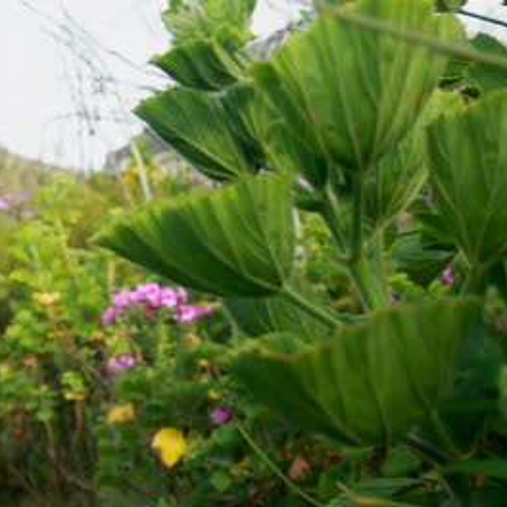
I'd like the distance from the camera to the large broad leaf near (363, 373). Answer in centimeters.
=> 48.1
